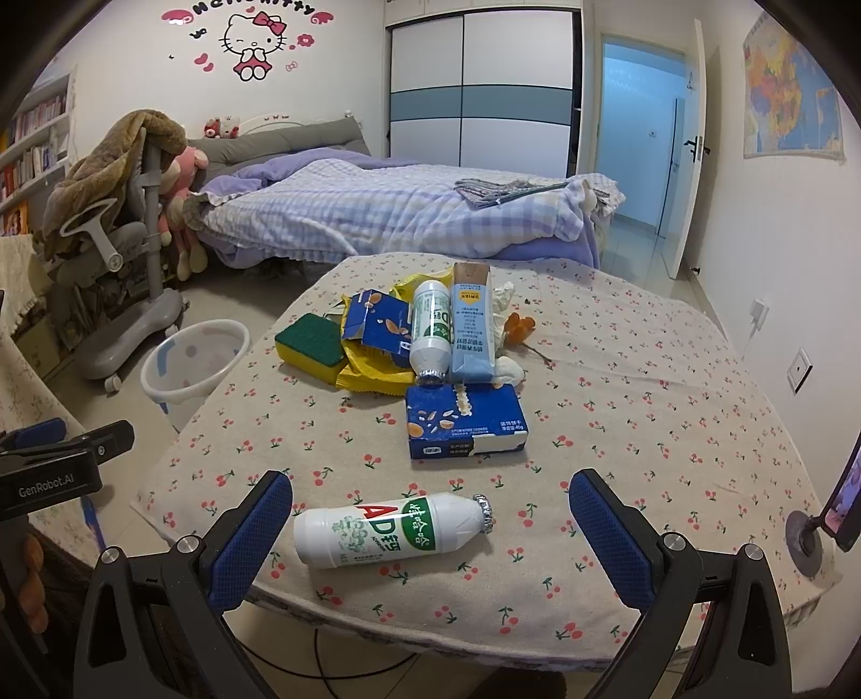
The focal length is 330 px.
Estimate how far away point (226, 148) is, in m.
1.25
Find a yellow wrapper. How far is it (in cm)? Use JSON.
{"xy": [372, 371], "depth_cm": 29.8}
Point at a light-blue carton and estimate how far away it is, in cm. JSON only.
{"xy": [472, 323], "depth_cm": 28.4}
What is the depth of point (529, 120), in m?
1.80
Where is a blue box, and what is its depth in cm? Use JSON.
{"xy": [466, 422], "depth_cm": 24.9}
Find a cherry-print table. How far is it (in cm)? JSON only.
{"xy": [619, 398], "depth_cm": 31.3}
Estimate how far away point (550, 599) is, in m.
0.16
